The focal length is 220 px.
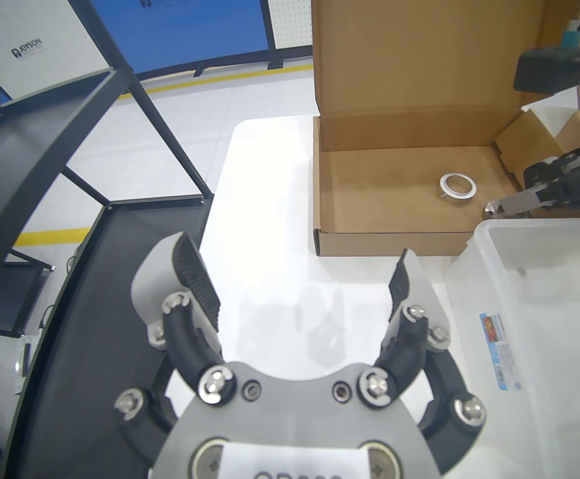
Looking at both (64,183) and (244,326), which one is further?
(64,183)

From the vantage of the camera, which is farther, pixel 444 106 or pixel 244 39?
pixel 244 39

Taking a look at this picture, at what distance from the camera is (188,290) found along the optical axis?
90mm

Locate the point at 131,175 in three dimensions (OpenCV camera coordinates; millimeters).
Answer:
(-1088, -449, 1455)

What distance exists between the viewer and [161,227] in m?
0.62

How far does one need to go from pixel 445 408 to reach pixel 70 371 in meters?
0.71

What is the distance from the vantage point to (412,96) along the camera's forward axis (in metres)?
0.30

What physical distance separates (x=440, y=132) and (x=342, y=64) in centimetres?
19.1

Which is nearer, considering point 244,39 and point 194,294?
point 194,294

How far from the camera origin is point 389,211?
1.014ft

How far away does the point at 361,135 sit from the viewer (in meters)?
0.35

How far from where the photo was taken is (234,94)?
5.957 feet

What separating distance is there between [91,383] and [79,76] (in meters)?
0.62

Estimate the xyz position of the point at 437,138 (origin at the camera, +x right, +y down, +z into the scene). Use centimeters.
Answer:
(24.6, -16.8, 34.6)

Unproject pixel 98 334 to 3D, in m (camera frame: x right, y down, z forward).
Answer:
(-0.449, 0.220, 0.484)

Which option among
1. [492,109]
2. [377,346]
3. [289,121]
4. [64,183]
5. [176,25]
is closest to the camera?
[377,346]

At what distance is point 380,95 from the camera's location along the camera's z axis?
30.3 cm

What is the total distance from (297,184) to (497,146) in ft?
1.14

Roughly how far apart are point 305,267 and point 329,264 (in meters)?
0.03

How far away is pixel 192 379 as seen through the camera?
0.07m

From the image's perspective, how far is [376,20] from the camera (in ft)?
0.82

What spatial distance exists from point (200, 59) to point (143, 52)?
544mm

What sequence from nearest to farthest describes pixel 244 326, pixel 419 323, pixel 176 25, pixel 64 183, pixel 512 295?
pixel 419 323 < pixel 512 295 < pixel 244 326 < pixel 64 183 < pixel 176 25
